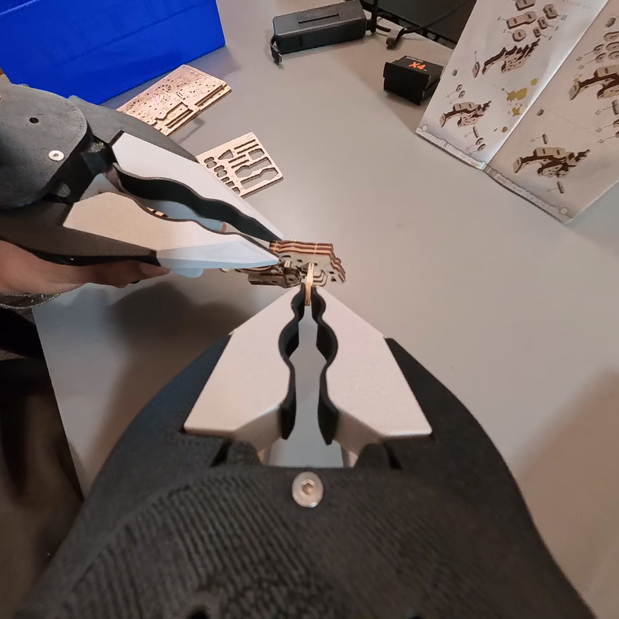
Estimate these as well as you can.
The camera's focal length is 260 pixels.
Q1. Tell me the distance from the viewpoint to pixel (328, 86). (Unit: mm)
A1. The camera is 340 millimetres from pixel (328, 86).

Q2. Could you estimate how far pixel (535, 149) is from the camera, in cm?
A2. 22.2 centimetres or so.

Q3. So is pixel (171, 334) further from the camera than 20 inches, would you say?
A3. No

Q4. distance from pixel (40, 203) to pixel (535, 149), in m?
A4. approx 0.344 metres

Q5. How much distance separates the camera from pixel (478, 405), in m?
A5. Maybe 0.181 metres.

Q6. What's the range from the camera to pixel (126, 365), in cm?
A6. That's 22.1 centimetres.

